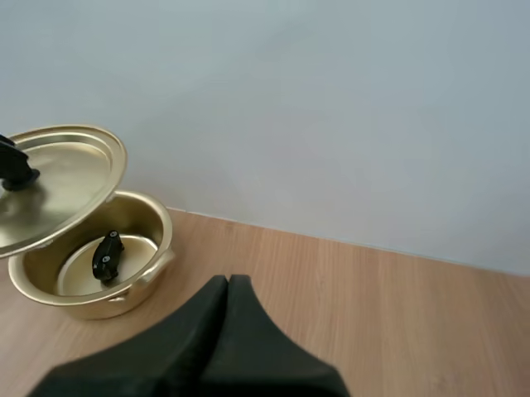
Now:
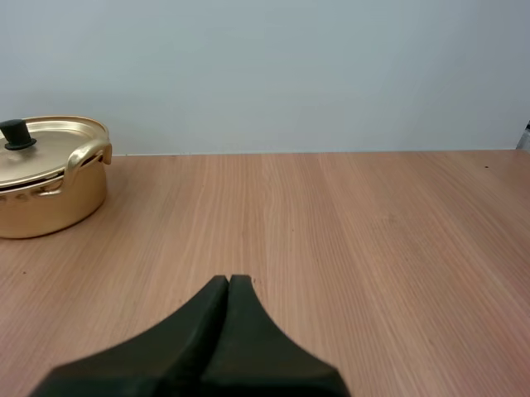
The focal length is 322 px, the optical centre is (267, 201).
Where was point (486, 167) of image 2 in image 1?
out of view
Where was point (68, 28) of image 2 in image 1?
[125, 64]
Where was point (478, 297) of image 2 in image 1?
out of view
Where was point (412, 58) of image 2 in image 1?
out of view
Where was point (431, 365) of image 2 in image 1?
out of view
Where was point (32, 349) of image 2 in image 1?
out of view
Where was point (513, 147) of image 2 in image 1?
out of view
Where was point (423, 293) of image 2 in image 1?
out of view
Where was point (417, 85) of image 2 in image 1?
out of view
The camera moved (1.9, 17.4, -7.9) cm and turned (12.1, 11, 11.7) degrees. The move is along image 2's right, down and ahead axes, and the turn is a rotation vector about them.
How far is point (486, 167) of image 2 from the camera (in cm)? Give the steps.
Match in image 1: out of view, so can't triangulate
Depth by eye ≈ 45.3 cm
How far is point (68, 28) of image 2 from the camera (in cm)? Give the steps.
Match in image 1: (125, 64)
Lens distortion: small
With the camera's turn undone = (125, 64) rotated by (-12.1, -11, -11.7) degrees = (34, 166)
Shift in y = 166 - 28 = 138 px
Pixels from centre = 166 - 201 = -35 px
Depth = (focal length · move down - pixels from centre · move ahead) / shift = (322 · 17.4 - (-35) · (-7.9)) / 138 = (5602.8 - 276.5) / 138 = 5326.3 / 138 = 38.6 cm
